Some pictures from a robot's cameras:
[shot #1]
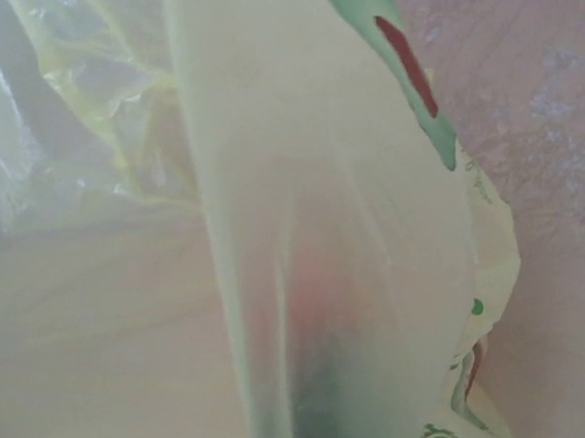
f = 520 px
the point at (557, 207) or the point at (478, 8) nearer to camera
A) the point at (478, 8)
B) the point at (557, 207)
B
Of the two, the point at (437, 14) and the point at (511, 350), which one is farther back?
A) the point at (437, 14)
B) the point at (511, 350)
A
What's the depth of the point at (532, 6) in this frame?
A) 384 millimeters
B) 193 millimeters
A
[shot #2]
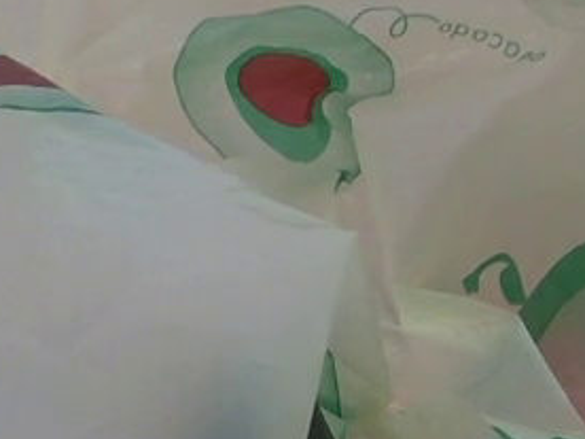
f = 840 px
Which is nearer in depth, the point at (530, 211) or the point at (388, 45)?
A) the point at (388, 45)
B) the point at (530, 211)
B
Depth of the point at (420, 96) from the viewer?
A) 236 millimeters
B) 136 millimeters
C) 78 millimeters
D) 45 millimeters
A
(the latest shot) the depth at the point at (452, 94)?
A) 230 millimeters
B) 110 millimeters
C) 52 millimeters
A
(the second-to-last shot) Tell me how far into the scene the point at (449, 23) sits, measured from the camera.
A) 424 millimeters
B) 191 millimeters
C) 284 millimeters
A
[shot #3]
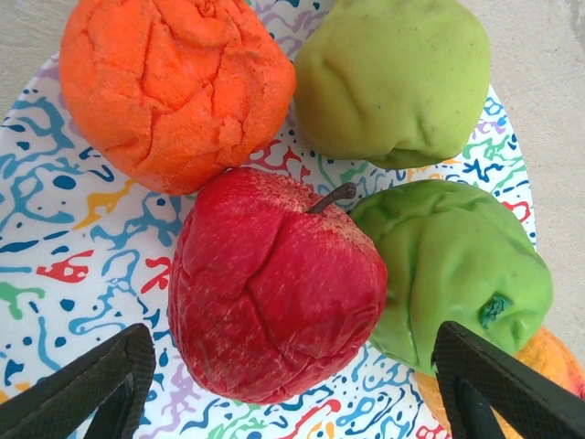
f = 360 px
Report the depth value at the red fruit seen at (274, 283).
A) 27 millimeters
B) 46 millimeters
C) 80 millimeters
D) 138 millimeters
C
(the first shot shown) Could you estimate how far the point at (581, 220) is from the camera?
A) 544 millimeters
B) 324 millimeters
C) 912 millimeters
B
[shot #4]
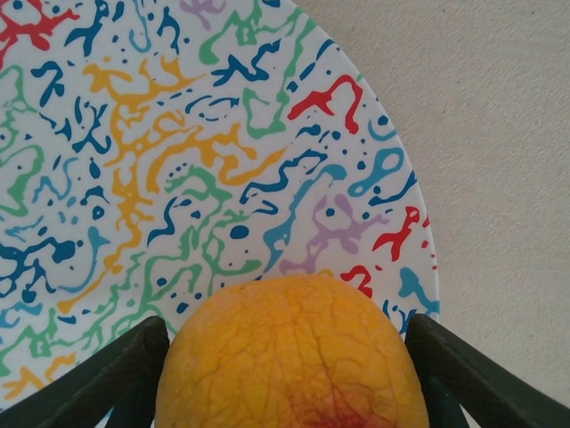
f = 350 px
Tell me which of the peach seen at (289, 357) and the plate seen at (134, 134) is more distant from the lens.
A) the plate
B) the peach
A
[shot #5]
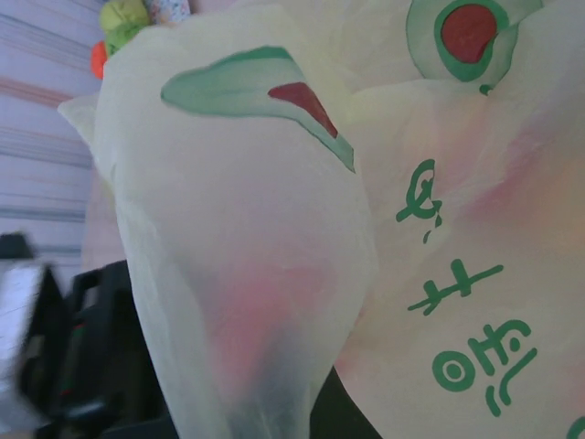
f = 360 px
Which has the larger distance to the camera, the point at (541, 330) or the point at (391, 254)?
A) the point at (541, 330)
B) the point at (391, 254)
B
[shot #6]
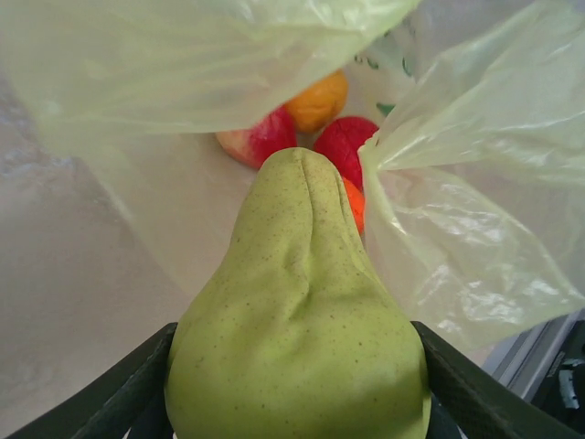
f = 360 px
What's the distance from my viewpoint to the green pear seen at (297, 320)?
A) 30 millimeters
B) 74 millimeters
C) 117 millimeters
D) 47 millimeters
B
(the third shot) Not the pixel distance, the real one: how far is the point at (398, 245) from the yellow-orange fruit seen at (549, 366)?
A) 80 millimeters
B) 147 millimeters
A
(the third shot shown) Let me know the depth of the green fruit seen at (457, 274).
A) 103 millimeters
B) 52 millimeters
A
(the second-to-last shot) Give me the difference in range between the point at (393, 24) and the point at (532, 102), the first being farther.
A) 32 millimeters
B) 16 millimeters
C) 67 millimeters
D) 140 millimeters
C
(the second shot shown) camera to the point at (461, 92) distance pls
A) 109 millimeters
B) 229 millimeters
B
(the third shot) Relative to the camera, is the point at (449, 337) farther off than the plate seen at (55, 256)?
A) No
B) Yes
A
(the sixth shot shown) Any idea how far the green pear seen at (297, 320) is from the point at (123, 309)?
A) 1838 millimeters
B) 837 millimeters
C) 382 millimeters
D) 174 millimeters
D
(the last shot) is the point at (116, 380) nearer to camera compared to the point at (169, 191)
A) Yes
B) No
A
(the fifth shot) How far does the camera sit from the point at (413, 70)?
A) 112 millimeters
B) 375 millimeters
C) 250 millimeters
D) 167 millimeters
C
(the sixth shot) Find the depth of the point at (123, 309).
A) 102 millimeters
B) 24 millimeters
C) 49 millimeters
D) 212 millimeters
D
